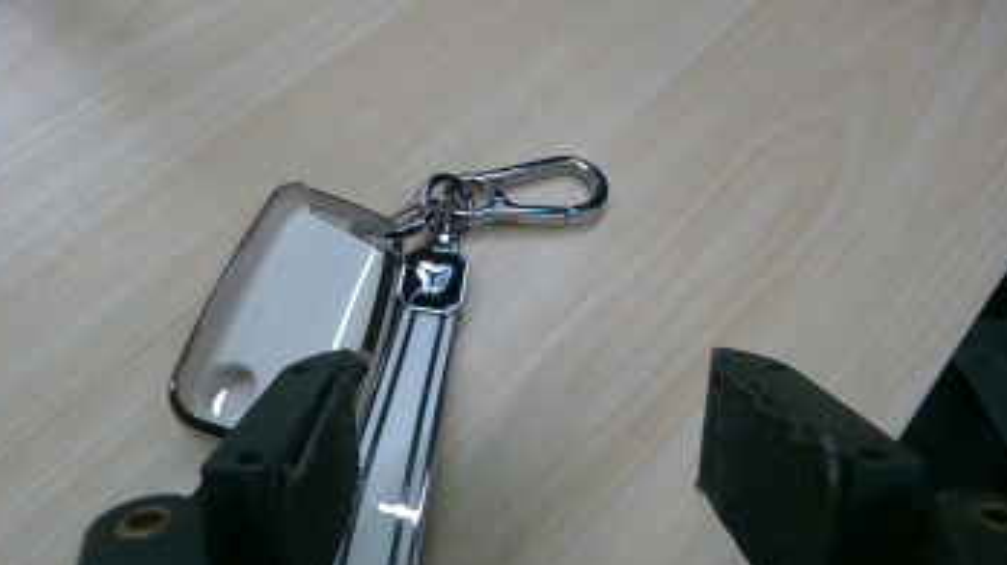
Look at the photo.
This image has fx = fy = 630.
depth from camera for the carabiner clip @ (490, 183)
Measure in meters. 0.171
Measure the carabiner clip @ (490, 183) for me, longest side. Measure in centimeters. 3.7
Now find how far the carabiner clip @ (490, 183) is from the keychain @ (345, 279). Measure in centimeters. 5.1
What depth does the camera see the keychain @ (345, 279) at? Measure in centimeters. 14.7
